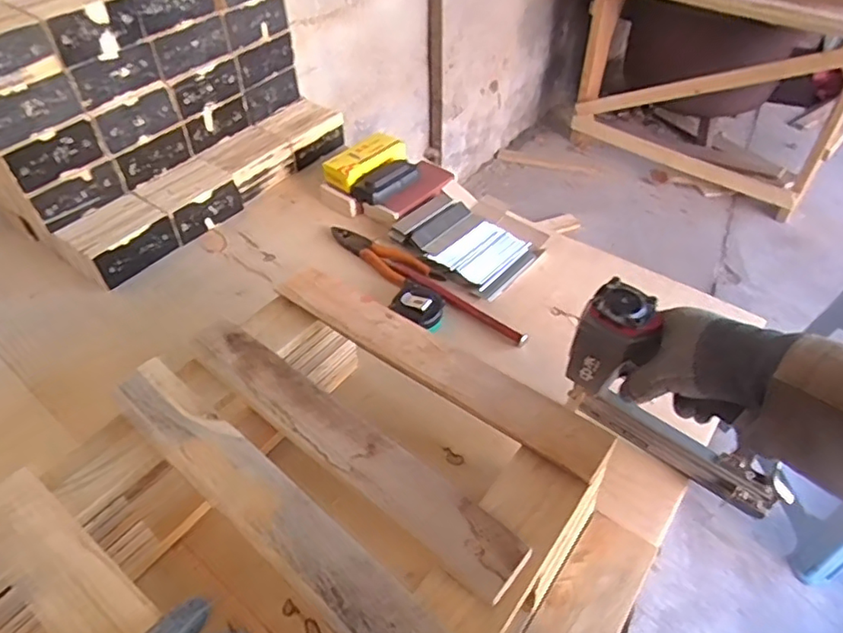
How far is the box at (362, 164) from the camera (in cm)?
90.9
